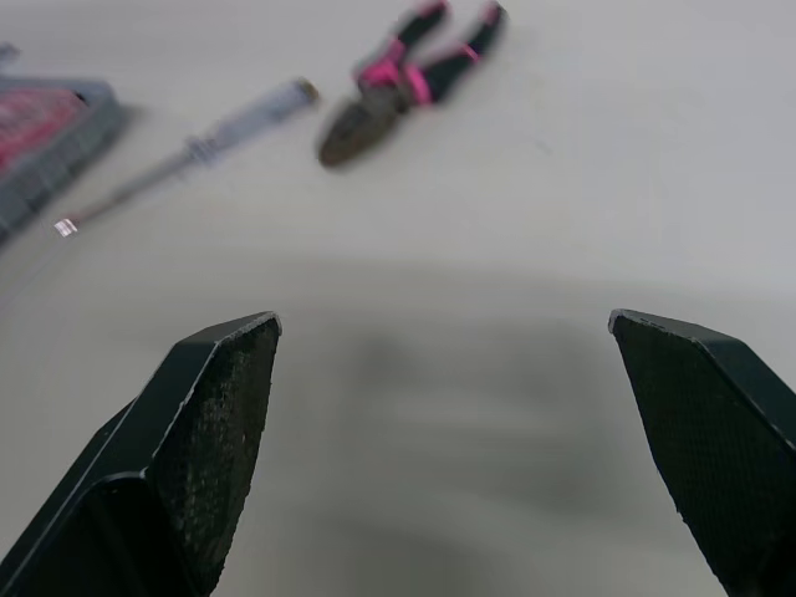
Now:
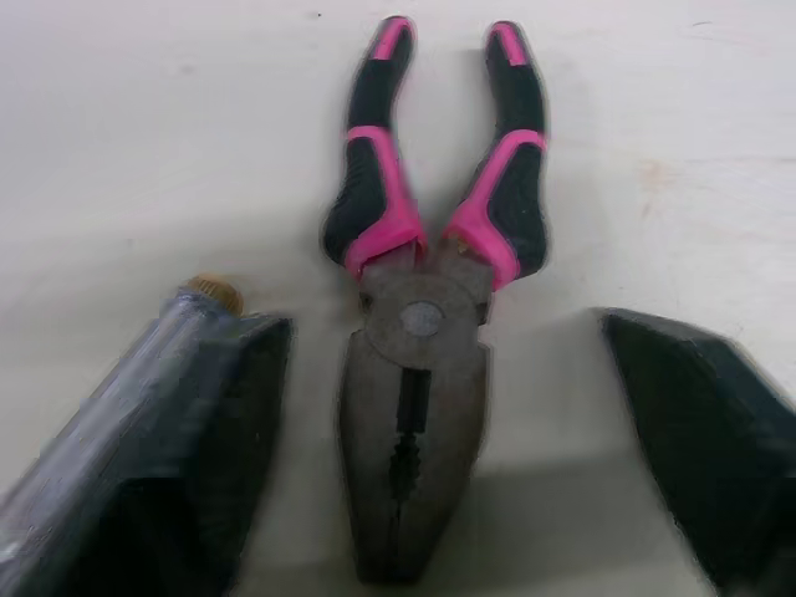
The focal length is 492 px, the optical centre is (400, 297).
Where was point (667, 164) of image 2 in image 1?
[550, 85]
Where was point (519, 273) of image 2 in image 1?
[428, 100]
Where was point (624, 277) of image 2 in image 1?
[492, 125]
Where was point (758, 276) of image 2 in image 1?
[559, 133]
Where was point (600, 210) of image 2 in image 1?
[499, 99]
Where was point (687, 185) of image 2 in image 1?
[554, 95]
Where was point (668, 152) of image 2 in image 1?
[556, 80]
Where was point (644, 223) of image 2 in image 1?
[519, 107]
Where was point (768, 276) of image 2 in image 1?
[564, 134]
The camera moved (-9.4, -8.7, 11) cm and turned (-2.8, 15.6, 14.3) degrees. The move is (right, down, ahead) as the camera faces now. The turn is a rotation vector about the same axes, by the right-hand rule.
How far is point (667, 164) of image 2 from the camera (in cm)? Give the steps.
Same point in image 1: (550, 85)
Lens distortion: small
With the camera's turn undone = (550, 85) rotated by (2.8, -15.6, -14.3) degrees = (356, 49)
Disparity in x = 356 - 667 = -311 px
Pixels from centre = 356 - 400 = -44 px
Depth = (focal length * move right - pixels from centre * move ahead) / disparity = (492 * (-9.4) - (-44) * 11) / (-311) = (-4624.8 - (-484)) / (-311) = -4140.8 / (-311) = 13.3 cm
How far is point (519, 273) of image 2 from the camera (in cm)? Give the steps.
Same point in image 1: (428, 100)
Lens distortion: small
With the camera's turn undone = (428, 100) rotated by (2.8, -15.6, -14.3) degrees = (236, 80)
Disparity in x = 236 - 519 = -283 px
Pixels from centre = 236 - 400 = -164 px
Depth = (focal length * move right - pixels from centre * move ahead) / disparity = (492 * (-9.4) - (-164) * 11) / (-283) = (-4624.8 - (-1804)) / (-283) = -2820.8 / (-283) = 10.0 cm
